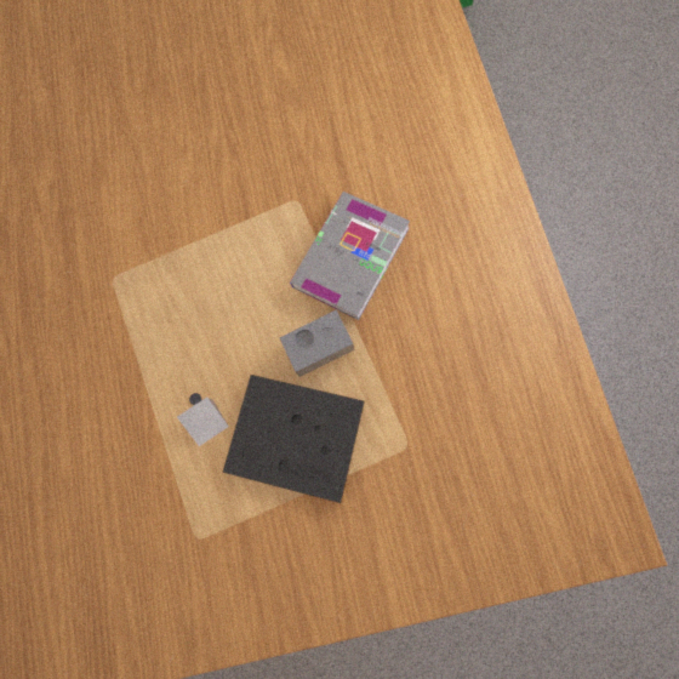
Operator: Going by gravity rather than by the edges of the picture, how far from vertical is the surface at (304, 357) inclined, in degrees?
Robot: 90
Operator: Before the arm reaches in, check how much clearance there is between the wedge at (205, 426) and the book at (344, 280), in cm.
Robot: 22
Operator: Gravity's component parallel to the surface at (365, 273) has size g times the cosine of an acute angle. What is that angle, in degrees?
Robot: 90
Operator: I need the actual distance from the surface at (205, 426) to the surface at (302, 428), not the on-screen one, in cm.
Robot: 15
